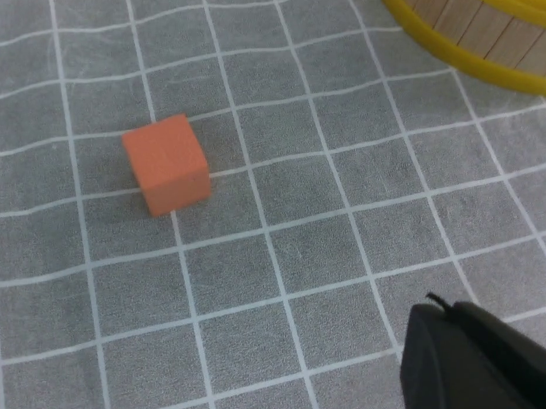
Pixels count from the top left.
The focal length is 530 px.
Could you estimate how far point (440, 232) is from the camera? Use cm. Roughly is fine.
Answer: The distance from the camera to point (440, 232) is 30 centimetres.
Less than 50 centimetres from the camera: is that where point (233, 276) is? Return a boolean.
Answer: true
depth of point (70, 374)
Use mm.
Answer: From where the picture was taken, point (70, 374) is about 250 millimetres away.
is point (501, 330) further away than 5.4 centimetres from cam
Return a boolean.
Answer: true
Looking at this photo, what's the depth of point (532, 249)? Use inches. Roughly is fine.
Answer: Looking through the camera, point (532, 249) is about 12 inches away.
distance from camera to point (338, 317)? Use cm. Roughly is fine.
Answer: Measured from the camera, point (338, 317) is 27 centimetres away.
